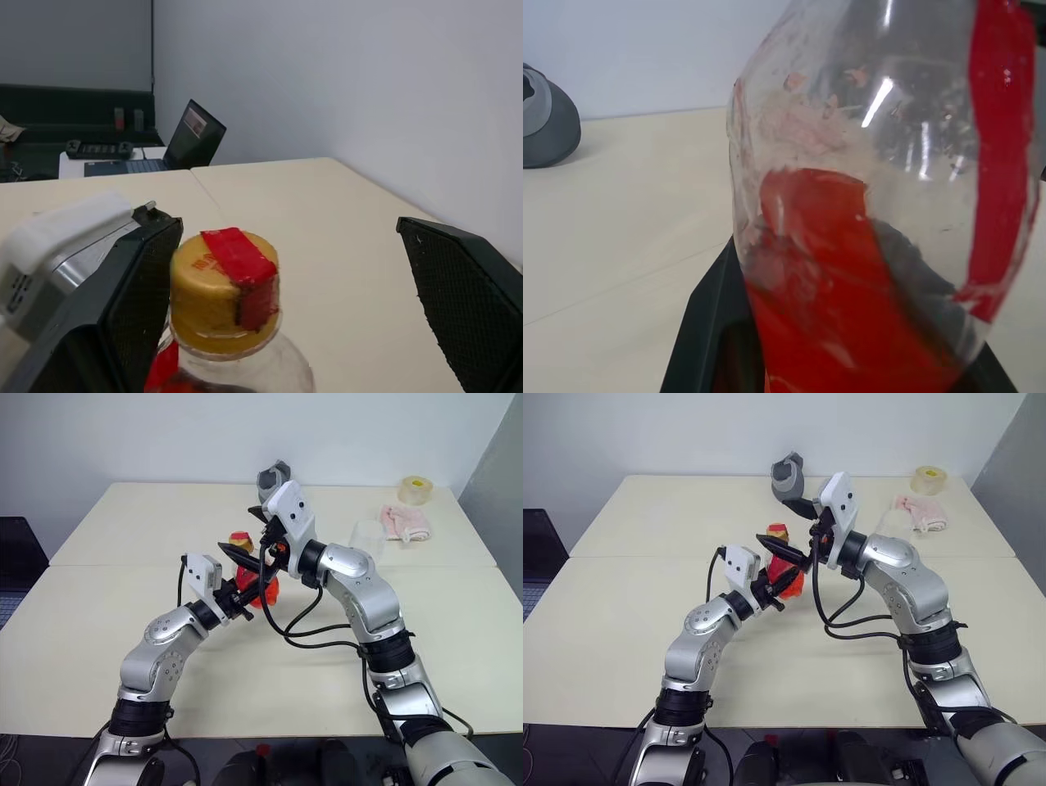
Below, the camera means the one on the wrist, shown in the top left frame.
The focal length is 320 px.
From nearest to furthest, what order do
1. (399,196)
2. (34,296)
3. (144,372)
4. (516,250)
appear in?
1. (144,372)
2. (34,296)
3. (516,250)
4. (399,196)

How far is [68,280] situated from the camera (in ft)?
0.31

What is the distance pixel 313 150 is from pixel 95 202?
32.38 inches

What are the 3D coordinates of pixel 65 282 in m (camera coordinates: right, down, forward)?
(-0.057, 0.025, 0.095)

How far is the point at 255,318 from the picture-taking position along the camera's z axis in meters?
0.08

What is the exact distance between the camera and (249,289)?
0.07 metres

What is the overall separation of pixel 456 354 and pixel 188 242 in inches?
2.71

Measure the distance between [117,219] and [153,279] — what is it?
5.2 cm

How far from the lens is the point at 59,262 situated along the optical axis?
0.10m

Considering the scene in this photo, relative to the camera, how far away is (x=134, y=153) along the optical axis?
1034mm

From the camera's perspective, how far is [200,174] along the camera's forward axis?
2.152 feet

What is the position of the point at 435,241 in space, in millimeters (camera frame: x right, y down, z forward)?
(46, 11, 81)

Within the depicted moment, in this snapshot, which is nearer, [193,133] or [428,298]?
[428,298]

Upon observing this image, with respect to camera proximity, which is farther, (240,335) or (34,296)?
(34,296)

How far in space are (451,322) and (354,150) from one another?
0.74m

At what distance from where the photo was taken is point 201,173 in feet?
2.19

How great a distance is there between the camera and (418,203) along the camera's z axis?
657 mm

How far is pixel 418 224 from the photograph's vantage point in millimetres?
91

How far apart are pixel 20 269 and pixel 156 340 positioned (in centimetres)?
5.0

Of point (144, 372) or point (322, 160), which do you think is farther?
point (322, 160)

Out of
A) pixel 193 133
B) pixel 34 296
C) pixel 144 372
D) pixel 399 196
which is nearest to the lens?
pixel 144 372

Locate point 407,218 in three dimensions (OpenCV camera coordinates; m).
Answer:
(0.046, 0.007, 0.098)

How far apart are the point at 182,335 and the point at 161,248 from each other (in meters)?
0.02
